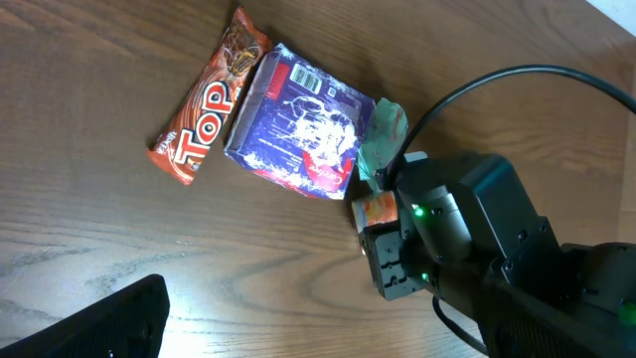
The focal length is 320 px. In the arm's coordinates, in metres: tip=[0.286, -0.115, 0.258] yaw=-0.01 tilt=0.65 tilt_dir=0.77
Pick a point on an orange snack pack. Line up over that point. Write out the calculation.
Orange snack pack: pixel (177, 153)
Where the gripper would land: (195, 207)
Offset right in the image ~ -0.019 m
Offset up in the image ~ 0.054 m
Image right, in the arm's axes = (cos(yaw), sin(yaw)) = (cos(-0.01), sin(-0.01)) = (1.000, -0.010)
Image up, in the arm's axes = (-sin(yaw), cos(yaw)) = (0.010, 1.000)
Move = offset right * image right + offset up * image up = -0.019 * (1.000, -0.010) + 0.054 * (0.010, 1.000) = (-0.018, 0.054) m
New position = tip + move = (0.286, -0.115) + (-0.018, 0.054) = (0.268, -0.061) m
Distance to move = sqrt((-0.018)**2 + 0.054**2) = 0.057 m
Lined up before the move (within 0.02 m)? 0.057 >= 0.02, so no
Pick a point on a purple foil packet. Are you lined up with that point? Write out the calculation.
Purple foil packet: pixel (301, 123)
Where the gripper would land: (195, 207)
Offset right in the image ~ 0.090 m
Offset up in the image ~ 0.085 m
Image right, in the arm's axes = (cos(yaw), sin(yaw)) = (cos(-0.01), sin(-0.01)) = (1.000, -0.010)
Image up, in the arm's axes = (-sin(yaw), cos(yaw)) = (0.010, 1.000)
Move = offset right * image right + offset up * image up = 0.090 * (1.000, -0.010) + 0.085 * (0.010, 1.000) = (0.091, 0.084) m
New position = tip + move = (0.286, -0.115) + (0.091, 0.084) = (0.377, -0.031) m
Distance to move = sqrt(0.091**2 + 0.084**2) = 0.124 m
Lined up (within 0.02 m)? 0.124 >= 0.02, so no
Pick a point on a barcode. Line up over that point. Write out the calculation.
Barcode: pixel (303, 78)
Where the gripper would land: (195, 207)
Offset right in the image ~ 0.092 m
Offset up in the image ~ 0.130 m
Image right, in the arm's axes = (cos(yaw), sin(yaw)) = (cos(-0.01), sin(-0.01)) = (1.000, -0.010)
Image up, in the arm's axes = (-sin(yaw), cos(yaw)) = (0.010, 1.000)
Move = offset right * image right + offset up * image up = 0.092 * (1.000, -0.010) + 0.130 * (0.010, 1.000) = (0.093, 0.129) m
New position = tip + move = (0.286, -0.115) + (0.093, 0.129) = (0.379, 0.014) m
Distance to move = sqrt(0.093**2 + 0.129**2) = 0.159 m
Lined up before the move (within 0.02 m)? 0.159 >= 0.02, so no
